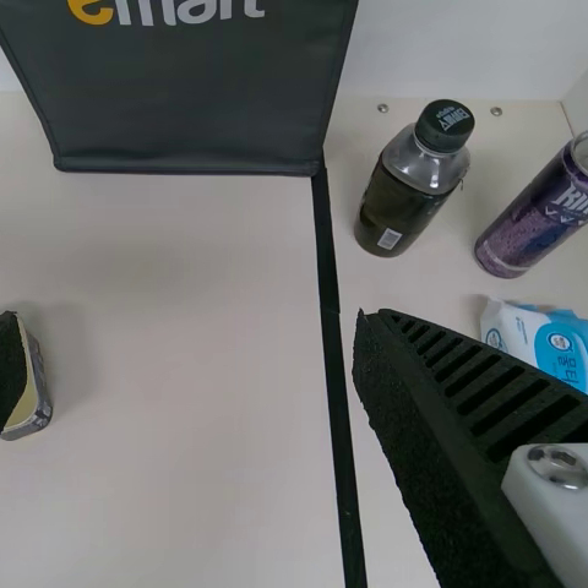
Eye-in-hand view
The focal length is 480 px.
The vector from the black strip at (337, 355) to the white-blue packet at (540, 348) has a length of 7 inches.
The real-world width of the bottle is close to 3 inches.
The Euclidean distance from the bottle at (412, 184) to the purple can at (548, 210) measures 5 inches.
